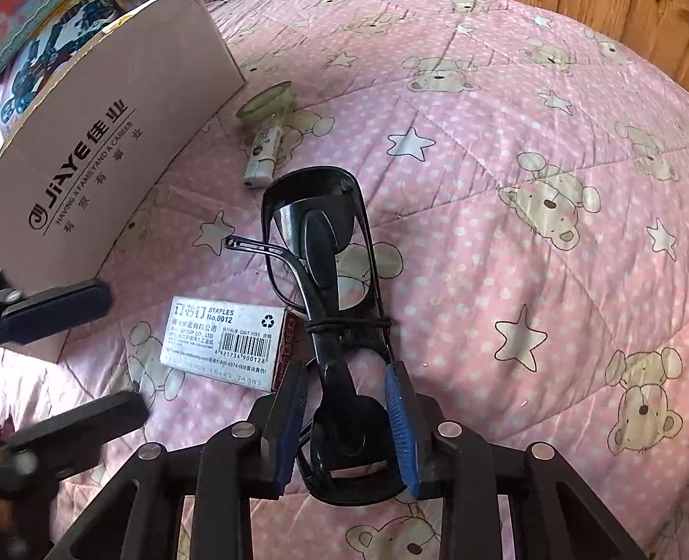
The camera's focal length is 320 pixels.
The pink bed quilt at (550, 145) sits 15.8 centimetres from the camera.
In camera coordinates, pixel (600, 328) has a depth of 11.6 centimetres.
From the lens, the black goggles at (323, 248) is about 12.9 centimetres away.
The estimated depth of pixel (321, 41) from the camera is 25.0 centimetres.
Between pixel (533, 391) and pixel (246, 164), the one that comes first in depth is pixel (533, 391).
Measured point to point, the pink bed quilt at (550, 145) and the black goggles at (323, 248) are 16.1 centimetres apart.
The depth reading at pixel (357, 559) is 10.2 centimetres.
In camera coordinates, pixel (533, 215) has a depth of 14.4 centimetres.
